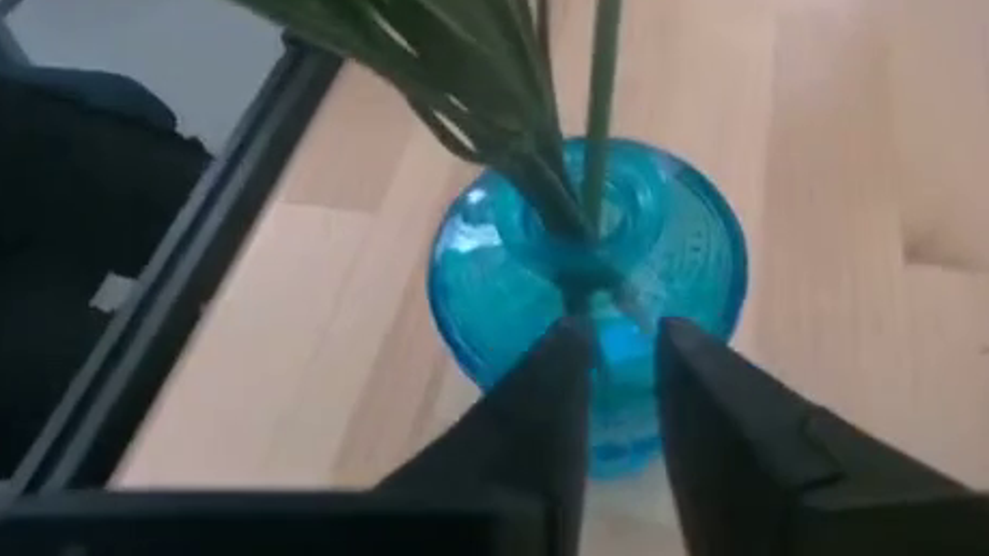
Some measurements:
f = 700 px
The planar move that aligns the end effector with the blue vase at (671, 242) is 1.0 cm to the right and 0.8 cm up.
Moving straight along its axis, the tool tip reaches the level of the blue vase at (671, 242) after 2.7 cm.
